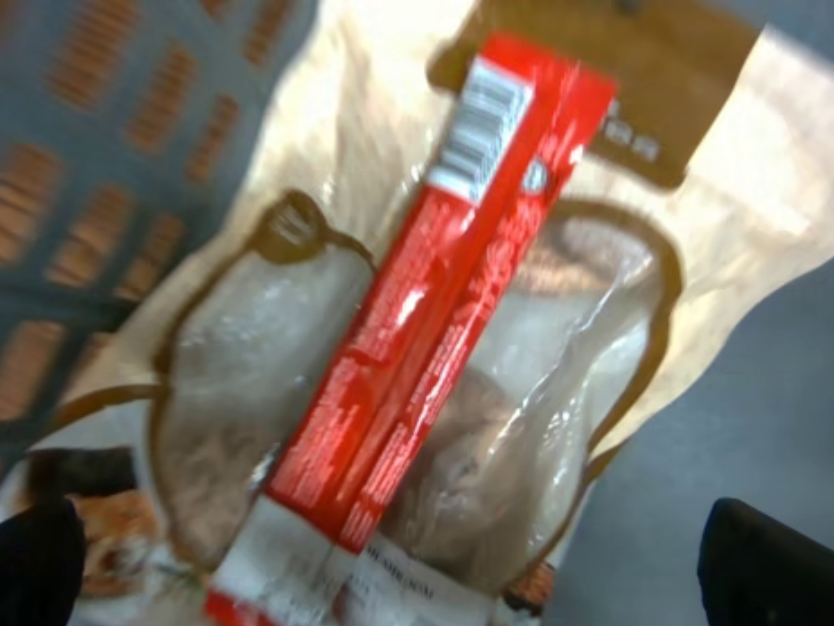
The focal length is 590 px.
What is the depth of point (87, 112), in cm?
12.1
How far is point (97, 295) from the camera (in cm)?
14.7
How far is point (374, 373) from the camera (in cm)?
13.6
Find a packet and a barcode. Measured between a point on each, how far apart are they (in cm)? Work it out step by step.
Packet: at (534, 101), depth ≈ 13.7 cm
Barcode: at (495, 99), depth ≈ 13.8 cm
Difference across the image ≈ 0.9 cm
Depth difference = 13.8 − 13.7 = 0.1 cm
Total distance = √(difference across the image² + depth difference²) = √(0.9² + 0.1²) = 0.9 cm
